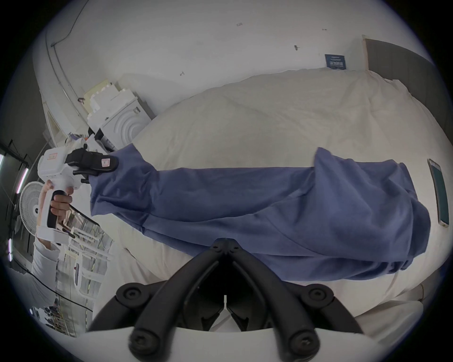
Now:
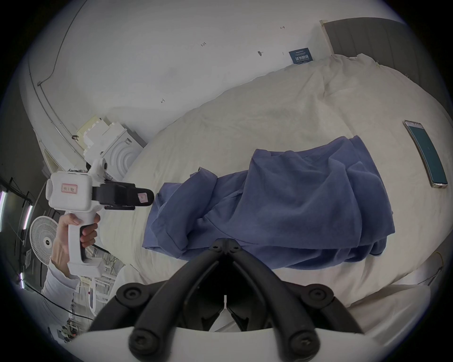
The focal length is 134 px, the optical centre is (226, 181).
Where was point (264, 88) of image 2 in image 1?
[301, 84]
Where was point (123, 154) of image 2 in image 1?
[130, 123]
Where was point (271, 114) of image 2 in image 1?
[318, 113]
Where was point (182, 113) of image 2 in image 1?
[200, 90]
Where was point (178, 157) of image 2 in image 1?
[201, 133]
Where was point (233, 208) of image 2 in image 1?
[297, 211]
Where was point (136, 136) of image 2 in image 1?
[146, 106]
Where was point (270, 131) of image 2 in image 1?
[321, 131]
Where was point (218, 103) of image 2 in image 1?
[247, 87]
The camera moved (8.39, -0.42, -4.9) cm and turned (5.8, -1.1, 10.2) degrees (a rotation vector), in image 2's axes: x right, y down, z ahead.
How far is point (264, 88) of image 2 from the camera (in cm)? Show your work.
Match in image 1: (301, 84)
Lens distortion: too large to triangulate
Depth ≈ 49.7 cm
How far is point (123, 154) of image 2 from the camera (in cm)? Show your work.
Match in image 1: (130, 123)
Lens distortion: too large to triangulate
Depth ≈ 117.2 cm
